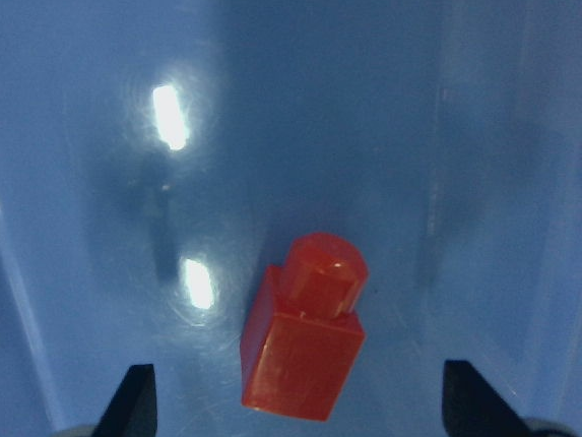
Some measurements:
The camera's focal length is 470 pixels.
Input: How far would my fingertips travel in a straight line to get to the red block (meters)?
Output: 0.017 m
